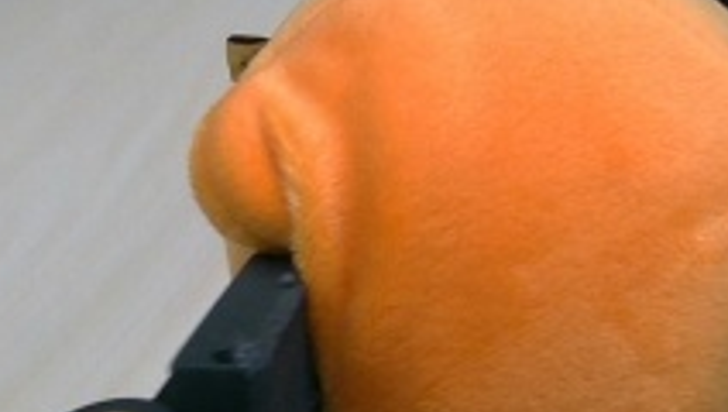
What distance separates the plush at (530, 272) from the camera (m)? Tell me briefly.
Roughly 0.075 metres from the viewpoint.
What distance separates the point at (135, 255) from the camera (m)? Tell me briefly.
Roughly 0.274 metres from the viewpoint.
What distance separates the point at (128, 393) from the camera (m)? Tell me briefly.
Roughly 0.227 metres from the viewpoint.
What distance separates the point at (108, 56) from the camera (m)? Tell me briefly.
Roughly 0.390 metres from the viewpoint.
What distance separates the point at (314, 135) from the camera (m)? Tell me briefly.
Roughly 0.085 metres from the viewpoint.
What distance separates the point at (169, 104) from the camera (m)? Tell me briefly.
Roughly 0.347 metres from the viewpoint.
